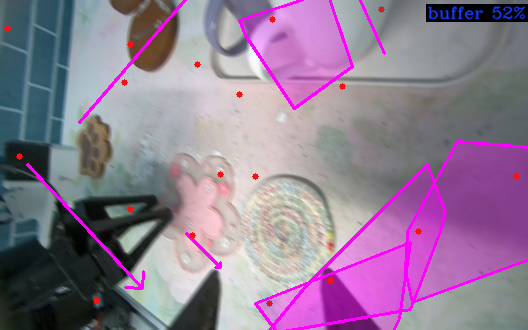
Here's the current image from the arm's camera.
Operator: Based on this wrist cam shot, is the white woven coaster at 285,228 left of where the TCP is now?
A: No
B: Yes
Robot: A
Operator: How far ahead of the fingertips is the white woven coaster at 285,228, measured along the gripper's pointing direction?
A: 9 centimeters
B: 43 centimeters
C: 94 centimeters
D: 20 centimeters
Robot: A
